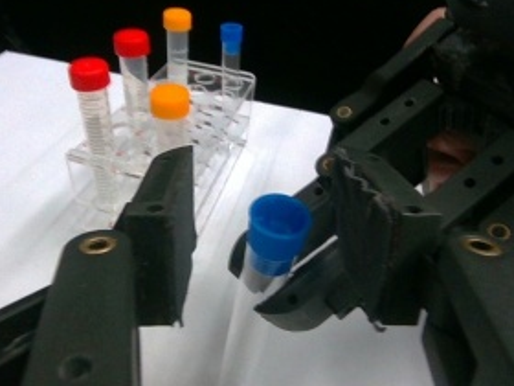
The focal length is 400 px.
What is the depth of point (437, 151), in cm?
15.8
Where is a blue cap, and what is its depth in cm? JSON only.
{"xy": [279, 215], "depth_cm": 11.2}
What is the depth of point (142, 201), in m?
0.081
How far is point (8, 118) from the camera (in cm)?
38.9
